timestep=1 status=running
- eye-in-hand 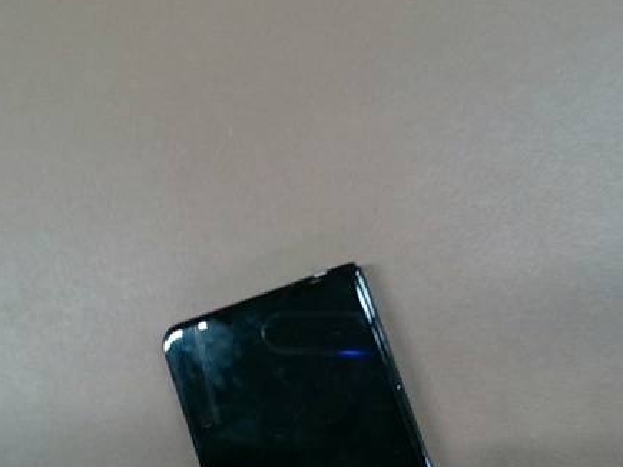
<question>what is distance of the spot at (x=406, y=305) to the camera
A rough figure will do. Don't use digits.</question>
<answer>Nineteen centimetres</answer>
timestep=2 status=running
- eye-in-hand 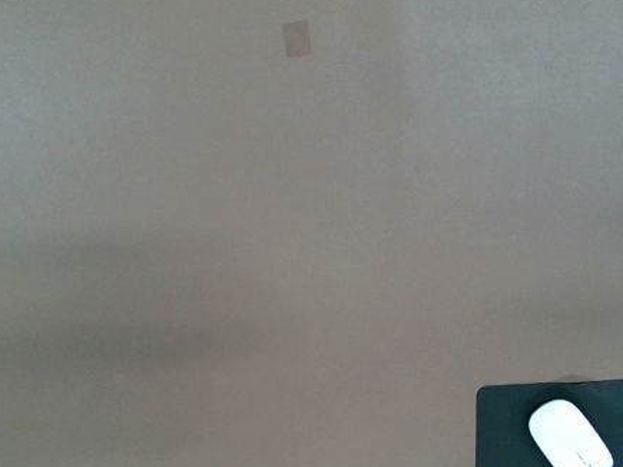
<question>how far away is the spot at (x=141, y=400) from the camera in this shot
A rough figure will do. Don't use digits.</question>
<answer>Fifty-eight centimetres</answer>
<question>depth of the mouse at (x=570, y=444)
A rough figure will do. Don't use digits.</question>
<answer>Fifty-seven centimetres</answer>
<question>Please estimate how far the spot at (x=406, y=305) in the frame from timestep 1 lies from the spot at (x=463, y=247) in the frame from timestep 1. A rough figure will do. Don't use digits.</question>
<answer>Three centimetres</answer>
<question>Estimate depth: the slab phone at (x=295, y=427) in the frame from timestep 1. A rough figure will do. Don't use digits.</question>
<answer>Seventeen centimetres</answer>
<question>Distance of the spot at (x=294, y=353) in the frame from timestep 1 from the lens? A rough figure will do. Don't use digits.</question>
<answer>Eighteen centimetres</answer>
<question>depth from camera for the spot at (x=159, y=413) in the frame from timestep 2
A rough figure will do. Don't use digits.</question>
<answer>Fifty-nine centimetres</answer>
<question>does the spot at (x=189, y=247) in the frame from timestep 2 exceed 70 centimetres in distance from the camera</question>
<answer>No</answer>
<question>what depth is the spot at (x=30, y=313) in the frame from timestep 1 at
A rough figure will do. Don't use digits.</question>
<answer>Nineteen centimetres</answer>
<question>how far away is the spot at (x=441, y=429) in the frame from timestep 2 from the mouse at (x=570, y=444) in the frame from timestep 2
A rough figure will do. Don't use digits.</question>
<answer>Thirteen centimetres</answer>
